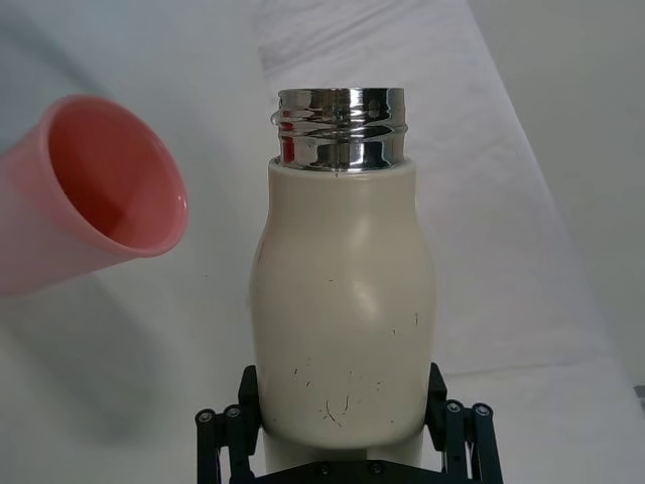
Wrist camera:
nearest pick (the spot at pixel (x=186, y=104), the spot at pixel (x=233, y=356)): spot at pixel (x=233, y=356)
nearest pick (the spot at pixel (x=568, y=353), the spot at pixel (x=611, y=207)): spot at pixel (x=568, y=353)
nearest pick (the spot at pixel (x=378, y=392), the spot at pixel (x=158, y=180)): spot at pixel (x=378, y=392)
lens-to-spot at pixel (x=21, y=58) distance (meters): 0.23
